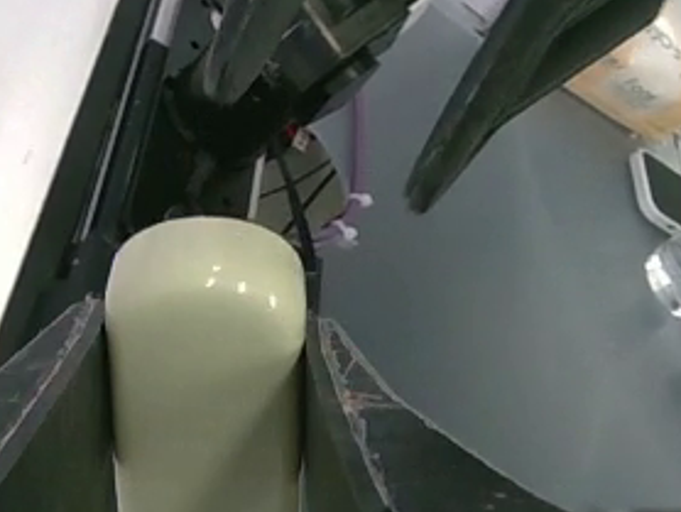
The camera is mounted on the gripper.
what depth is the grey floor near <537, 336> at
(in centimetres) About 67.4 cm from the camera.
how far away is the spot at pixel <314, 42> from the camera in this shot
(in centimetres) The camera is 44.0 cm from the spot at pixel <314, 42>.
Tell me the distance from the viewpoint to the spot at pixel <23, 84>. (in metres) It's roughly 0.476 m from the lens.
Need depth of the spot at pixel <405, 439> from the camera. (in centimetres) Its depth is about 9.9 cm.
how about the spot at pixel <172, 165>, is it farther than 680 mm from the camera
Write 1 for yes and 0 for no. 0
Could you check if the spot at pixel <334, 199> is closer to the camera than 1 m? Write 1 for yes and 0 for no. 1
